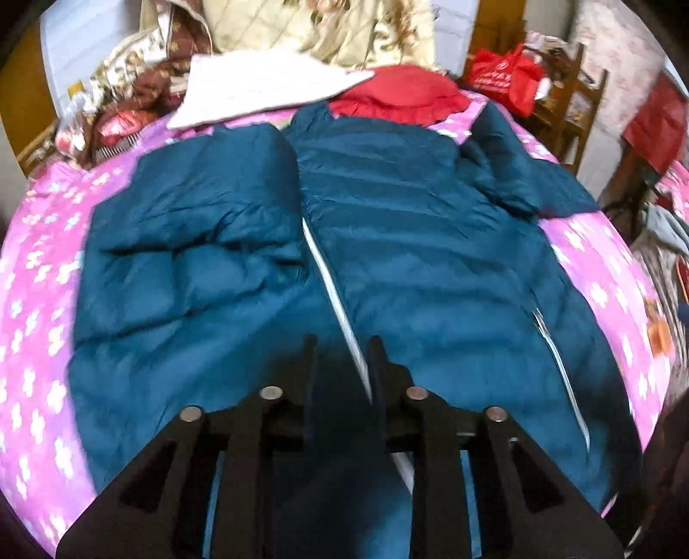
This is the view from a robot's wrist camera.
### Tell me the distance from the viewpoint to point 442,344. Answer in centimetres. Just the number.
17.6

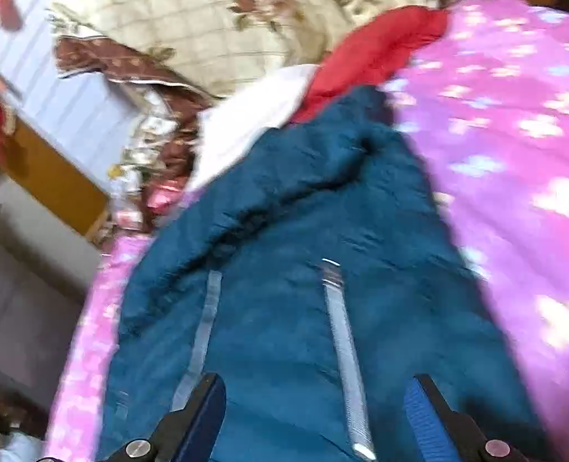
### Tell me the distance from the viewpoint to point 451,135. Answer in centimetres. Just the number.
33.5

